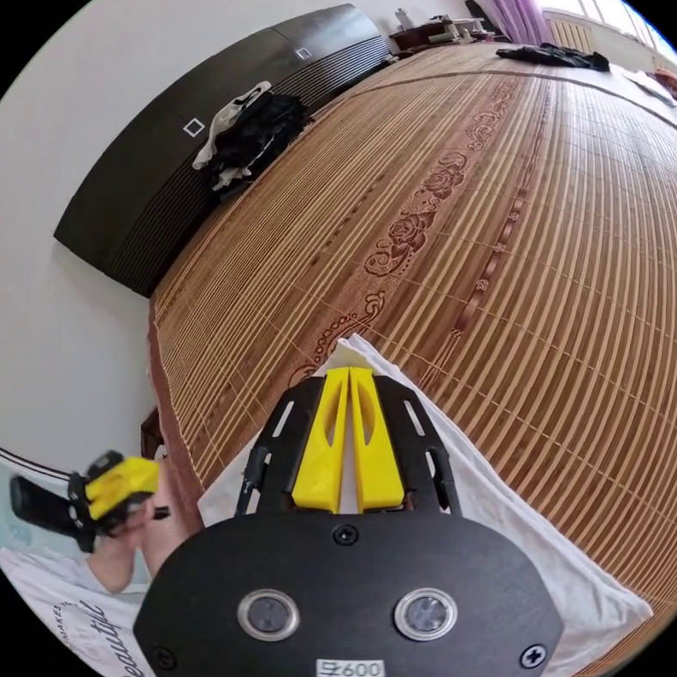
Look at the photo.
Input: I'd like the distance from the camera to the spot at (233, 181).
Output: Estimated at 821 millimeters.
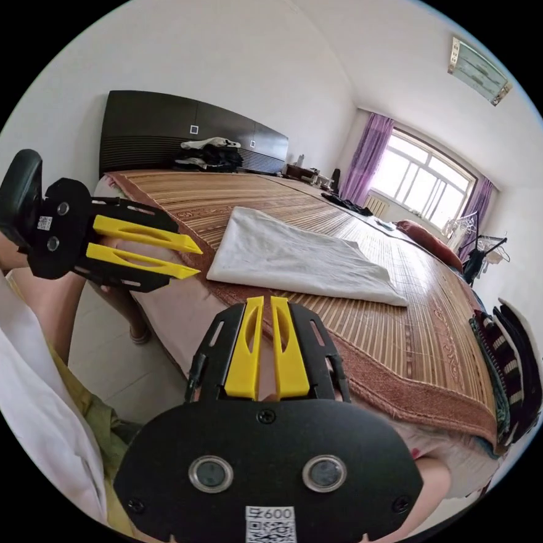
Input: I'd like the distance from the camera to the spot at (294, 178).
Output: Estimated at 2639 millimeters.
